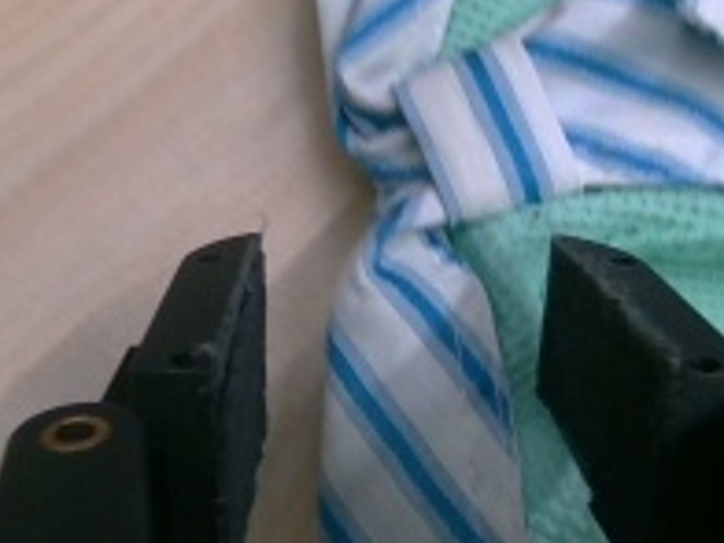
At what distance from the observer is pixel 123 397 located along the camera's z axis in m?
0.08

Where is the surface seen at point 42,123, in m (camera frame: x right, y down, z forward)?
(-0.056, -0.026, 0.138)

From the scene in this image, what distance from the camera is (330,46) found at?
0.15m

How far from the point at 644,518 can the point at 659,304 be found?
21mm

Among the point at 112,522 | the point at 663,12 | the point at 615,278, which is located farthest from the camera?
the point at 663,12

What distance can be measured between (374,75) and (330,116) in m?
0.02

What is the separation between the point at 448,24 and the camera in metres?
0.14

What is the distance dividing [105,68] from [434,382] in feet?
0.29

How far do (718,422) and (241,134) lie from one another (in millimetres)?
97

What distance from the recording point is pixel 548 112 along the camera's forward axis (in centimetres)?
11.7

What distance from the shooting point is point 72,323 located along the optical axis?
0.416ft

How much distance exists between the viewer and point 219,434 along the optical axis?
2.88 inches

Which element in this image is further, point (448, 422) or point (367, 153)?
point (367, 153)

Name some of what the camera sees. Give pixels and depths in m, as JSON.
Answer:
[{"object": "collar", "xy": [441, 419], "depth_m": 0.096}]

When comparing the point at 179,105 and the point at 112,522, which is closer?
the point at 112,522

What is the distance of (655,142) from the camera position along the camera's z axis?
4.80 inches

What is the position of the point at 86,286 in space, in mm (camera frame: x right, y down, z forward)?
(-45, 2, 129)

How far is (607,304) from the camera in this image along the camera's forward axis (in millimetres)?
84
